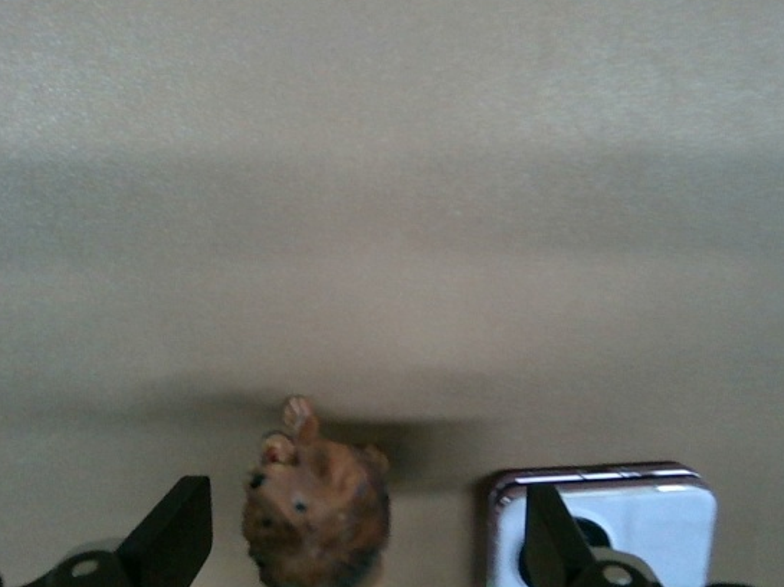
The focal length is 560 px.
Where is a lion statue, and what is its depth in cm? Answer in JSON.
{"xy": [317, 521], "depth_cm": 14.6}
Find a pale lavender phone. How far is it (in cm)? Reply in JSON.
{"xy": [616, 508], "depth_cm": 17.5}
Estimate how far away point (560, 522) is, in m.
0.129
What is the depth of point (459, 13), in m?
0.151
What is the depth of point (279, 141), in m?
0.158
